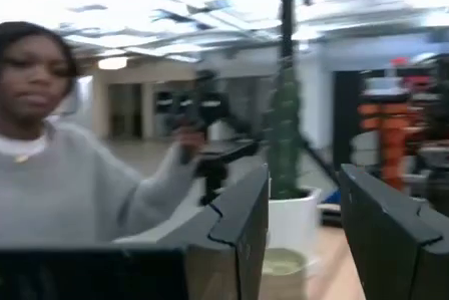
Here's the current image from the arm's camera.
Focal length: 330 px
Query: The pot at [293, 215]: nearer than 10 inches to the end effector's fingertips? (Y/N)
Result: N.
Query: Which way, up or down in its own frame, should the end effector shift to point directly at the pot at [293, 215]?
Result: Down.
